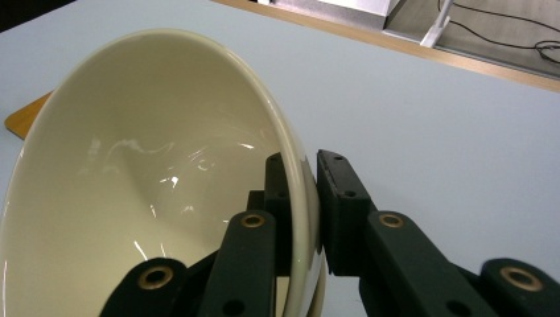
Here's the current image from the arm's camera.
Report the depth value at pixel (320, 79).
About 32.4cm.
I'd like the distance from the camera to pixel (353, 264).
About 7.6cm.
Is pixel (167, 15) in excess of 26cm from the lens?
yep
